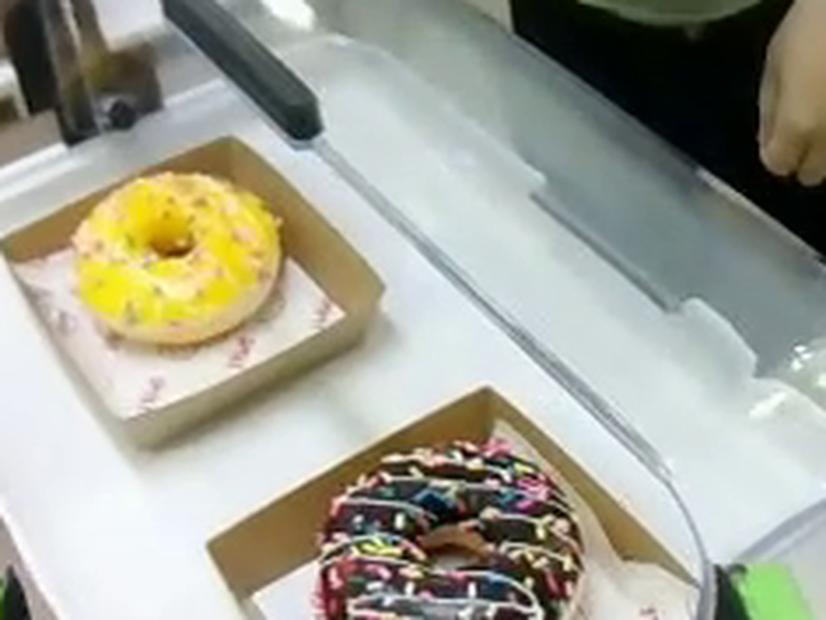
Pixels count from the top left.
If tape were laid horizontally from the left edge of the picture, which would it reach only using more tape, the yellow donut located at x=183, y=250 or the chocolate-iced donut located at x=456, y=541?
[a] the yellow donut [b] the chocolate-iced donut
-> [b]
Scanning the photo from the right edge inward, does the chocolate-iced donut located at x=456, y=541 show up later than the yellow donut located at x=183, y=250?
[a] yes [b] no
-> [b]
